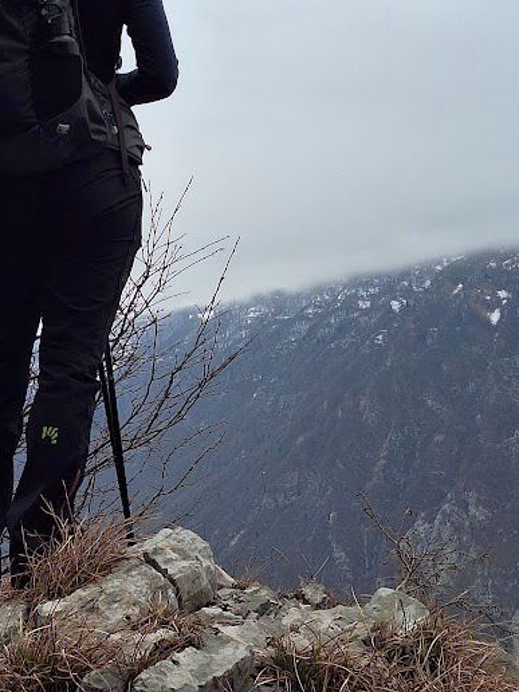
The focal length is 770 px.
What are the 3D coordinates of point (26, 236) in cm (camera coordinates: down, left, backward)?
(-50, 106, -348)

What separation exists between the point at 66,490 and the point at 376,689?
1668mm

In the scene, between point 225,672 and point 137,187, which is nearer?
point 225,672

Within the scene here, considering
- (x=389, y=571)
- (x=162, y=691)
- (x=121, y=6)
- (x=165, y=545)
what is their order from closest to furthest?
(x=162, y=691) → (x=121, y=6) → (x=165, y=545) → (x=389, y=571)

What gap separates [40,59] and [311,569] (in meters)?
3.14

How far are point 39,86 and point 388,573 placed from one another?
3.85m

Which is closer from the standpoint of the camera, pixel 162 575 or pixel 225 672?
pixel 225 672

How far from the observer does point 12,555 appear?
373cm

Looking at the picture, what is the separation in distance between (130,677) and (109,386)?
5.30 feet

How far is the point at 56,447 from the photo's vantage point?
3.61 metres

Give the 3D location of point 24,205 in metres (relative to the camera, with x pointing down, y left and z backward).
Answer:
(-0.63, 1.05, -3.40)

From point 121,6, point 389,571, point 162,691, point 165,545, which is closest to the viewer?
point 162,691

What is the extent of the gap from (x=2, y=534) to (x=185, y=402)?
2786 millimetres

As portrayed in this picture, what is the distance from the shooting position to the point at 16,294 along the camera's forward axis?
358cm

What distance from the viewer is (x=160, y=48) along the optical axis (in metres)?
3.45

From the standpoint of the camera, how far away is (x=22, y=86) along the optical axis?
2974mm

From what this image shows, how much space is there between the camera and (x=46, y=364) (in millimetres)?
3632

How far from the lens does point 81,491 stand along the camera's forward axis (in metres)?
5.46

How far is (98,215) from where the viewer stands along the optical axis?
3.46m

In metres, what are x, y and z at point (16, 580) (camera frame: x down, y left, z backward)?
(1.11, 1.15, -3.68)

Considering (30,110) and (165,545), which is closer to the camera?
(30,110)

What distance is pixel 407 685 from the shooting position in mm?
3116

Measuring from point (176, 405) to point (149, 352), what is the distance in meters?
0.51
